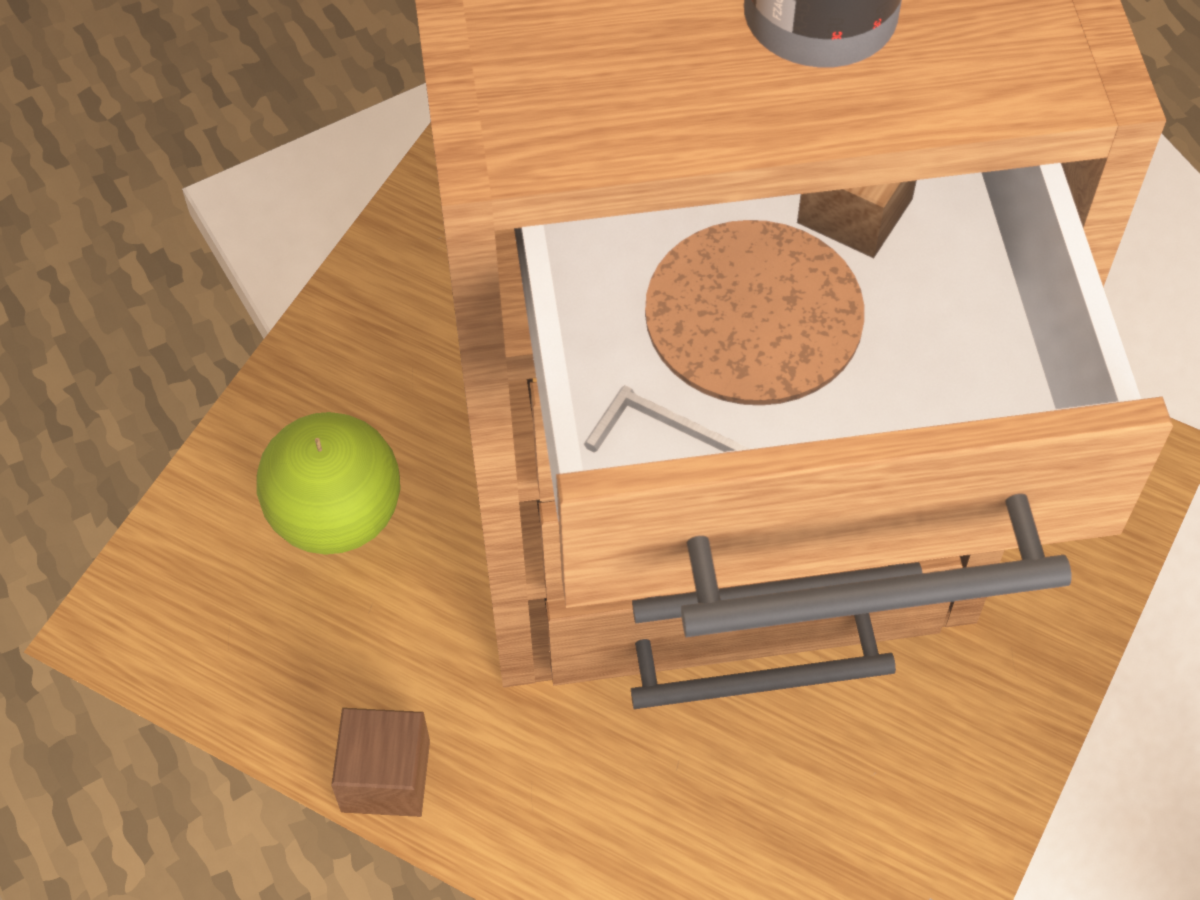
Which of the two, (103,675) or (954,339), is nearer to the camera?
(954,339)

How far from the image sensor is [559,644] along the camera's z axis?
96.5 centimetres

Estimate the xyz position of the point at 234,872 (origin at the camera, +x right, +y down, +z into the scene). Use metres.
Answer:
(-0.325, 0.375, 1.693)

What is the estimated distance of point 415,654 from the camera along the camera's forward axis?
1.040 meters

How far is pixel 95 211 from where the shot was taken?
2071mm

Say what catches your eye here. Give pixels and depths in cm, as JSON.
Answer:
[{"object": "coaster", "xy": [754, 312], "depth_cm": 75.8}, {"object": "cube", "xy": [381, 762], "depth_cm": 96.3}]

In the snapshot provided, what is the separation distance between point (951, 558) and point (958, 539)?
0.265 metres

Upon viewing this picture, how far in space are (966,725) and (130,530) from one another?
1.564 feet

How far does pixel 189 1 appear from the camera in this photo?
2.228 metres

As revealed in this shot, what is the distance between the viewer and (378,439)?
3.418 feet

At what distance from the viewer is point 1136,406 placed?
0.648m

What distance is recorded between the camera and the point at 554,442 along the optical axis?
0.664 m

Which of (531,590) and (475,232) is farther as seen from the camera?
(531,590)

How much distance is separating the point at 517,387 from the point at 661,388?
0.452ft

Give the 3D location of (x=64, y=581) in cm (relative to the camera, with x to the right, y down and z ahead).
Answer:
(-51.7, 12.7, 184.2)

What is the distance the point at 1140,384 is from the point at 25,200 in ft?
4.474

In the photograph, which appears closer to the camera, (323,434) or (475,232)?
(475,232)

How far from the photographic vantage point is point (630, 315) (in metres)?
0.763
